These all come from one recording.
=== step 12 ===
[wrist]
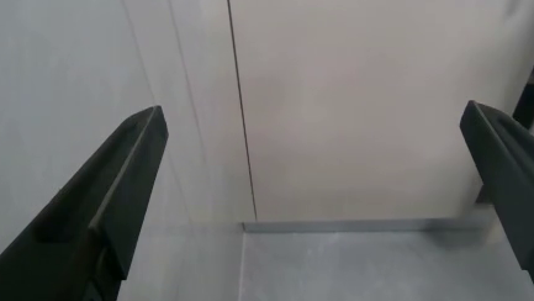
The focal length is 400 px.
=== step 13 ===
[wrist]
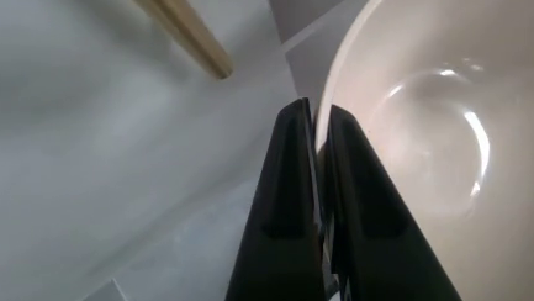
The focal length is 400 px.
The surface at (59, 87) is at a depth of 17.6 cm.
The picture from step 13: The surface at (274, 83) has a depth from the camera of 33.1 cm.
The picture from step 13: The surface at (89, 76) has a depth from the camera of 18.1 cm.
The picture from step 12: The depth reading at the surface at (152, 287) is 31.1 cm.
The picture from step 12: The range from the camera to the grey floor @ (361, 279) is 77.8 cm.
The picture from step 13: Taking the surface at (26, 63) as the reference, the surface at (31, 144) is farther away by 4.7 cm.
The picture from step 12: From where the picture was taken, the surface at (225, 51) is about 51.4 cm away.
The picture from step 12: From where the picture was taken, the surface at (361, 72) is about 52.8 cm away.
